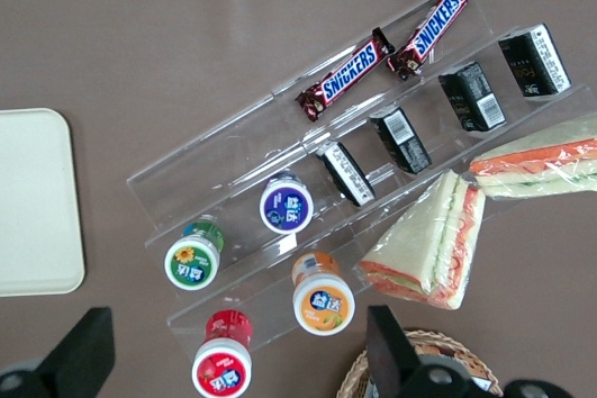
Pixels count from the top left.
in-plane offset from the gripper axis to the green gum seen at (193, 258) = 7.3 centimetres left / 8.5 centimetres down
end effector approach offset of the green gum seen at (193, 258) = 28.8 centimetres
